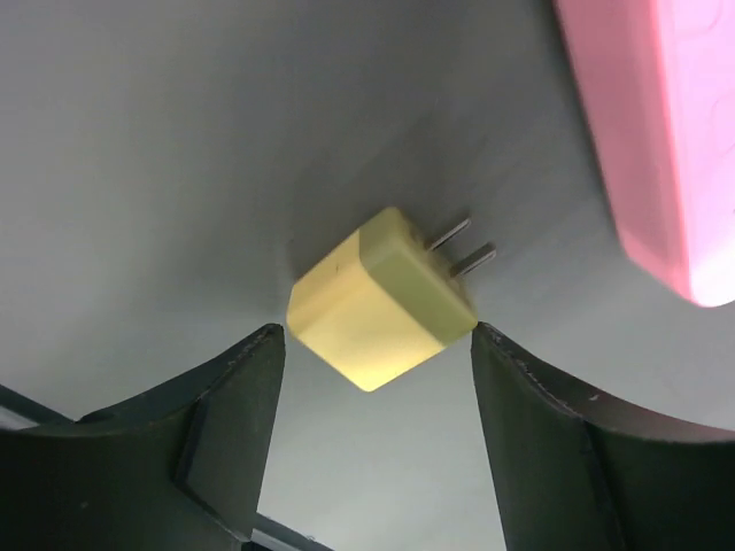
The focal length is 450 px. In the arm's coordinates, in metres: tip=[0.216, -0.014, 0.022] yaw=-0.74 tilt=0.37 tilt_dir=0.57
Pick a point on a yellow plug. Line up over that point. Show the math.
Yellow plug: pixel (384, 303)
Where the gripper would land: (376, 333)
Error right in the picture ~ 0.001 m
Error up in the picture ~ 0.021 m
Picture right, in the arm's axes = (cos(yaw), sin(yaw)) = (cos(-0.74), sin(-0.74)) = (0.738, -0.674)
Picture up, in the arm's axes = (-sin(yaw), cos(yaw)) = (0.674, 0.738)
Move = error right * picture right + error up * picture up = 0.001 * (0.738, -0.674) + 0.021 * (0.674, 0.738) = (0.015, 0.015) m
New position = tip + move = (0.216, -0.014) + (0.015, 0.015) = (0.231, 0.001) m
Length of the move = sqrt(0.015**2 + 0.015**2) = 0.021 m
Lined up before the move (within 0.02 m)? 0.021 >= 0.02, so no
